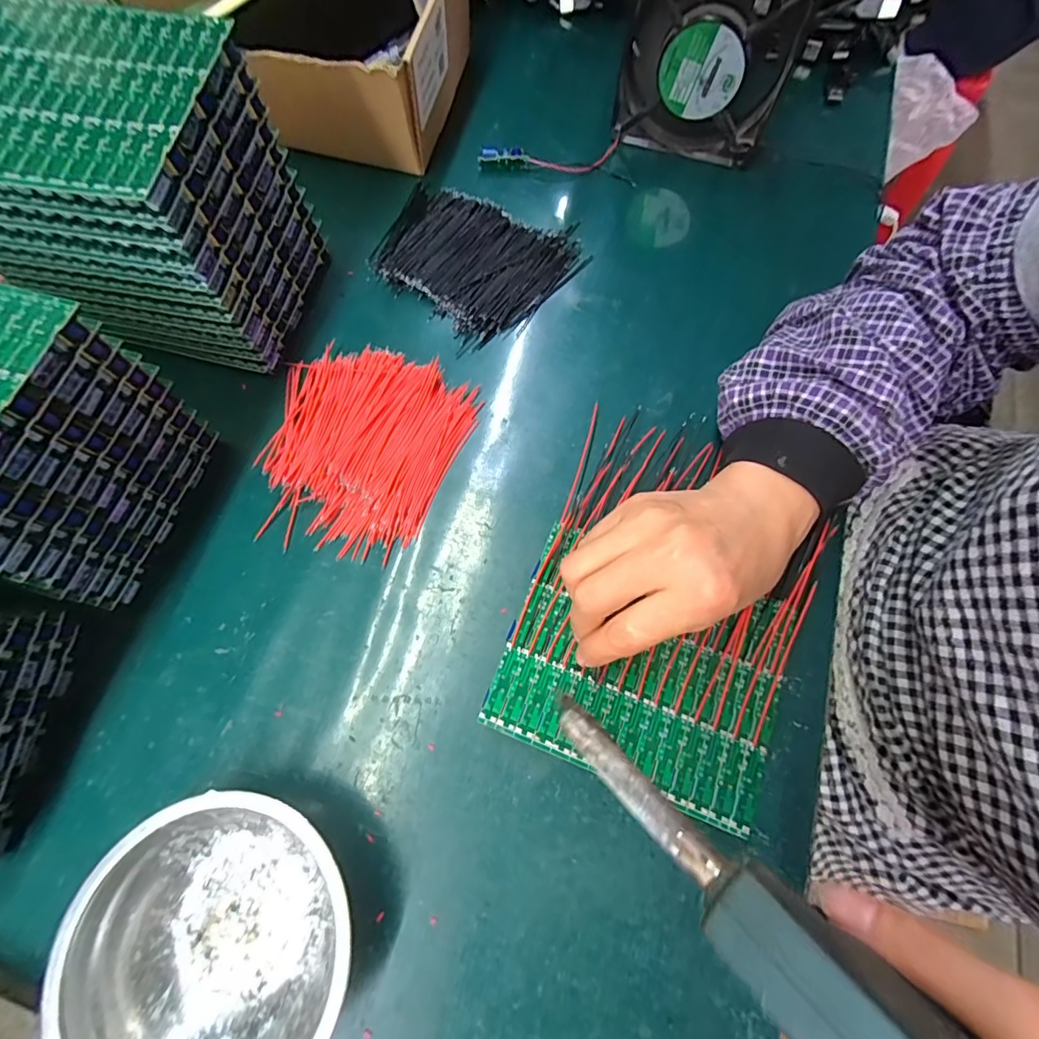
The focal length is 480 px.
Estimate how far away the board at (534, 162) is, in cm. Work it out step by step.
Endpoints: (478, 161), (618, 148)
Real size: about 11.9 cm
Size in the image = sqrt((618 - 478)^2 + (161 - 148)^2) = 141 px
Distance = focal length * real size / size in the image = 480 * 11.9 / 141 = 40.5 cm
